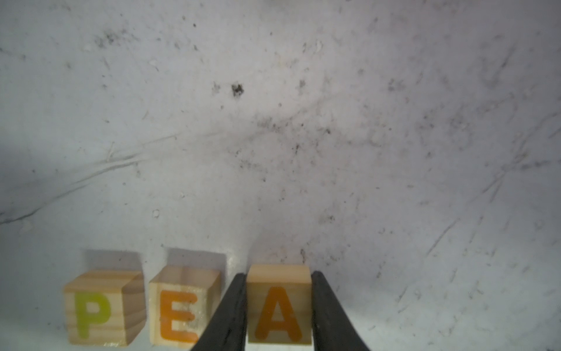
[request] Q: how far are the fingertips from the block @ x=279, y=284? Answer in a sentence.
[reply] It's 0.9 cm.
